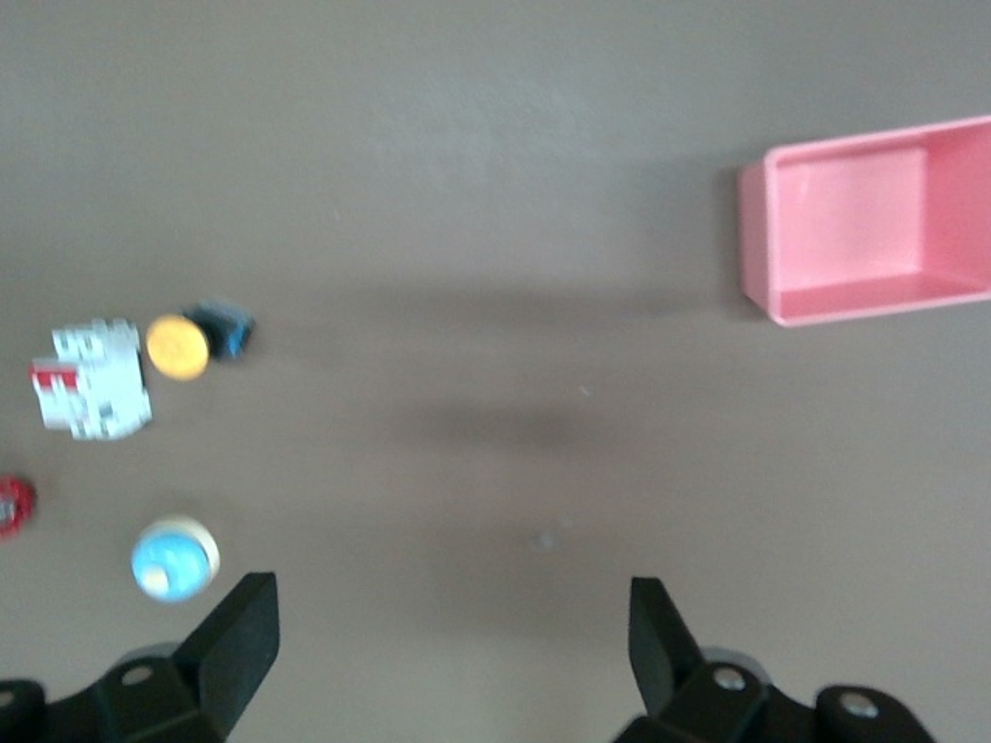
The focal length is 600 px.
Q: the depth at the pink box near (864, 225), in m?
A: 0.429
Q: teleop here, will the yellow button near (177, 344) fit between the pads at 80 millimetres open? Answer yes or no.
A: Yes
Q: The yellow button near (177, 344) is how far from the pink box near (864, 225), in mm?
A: 482
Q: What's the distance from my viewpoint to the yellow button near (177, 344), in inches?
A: 15.2
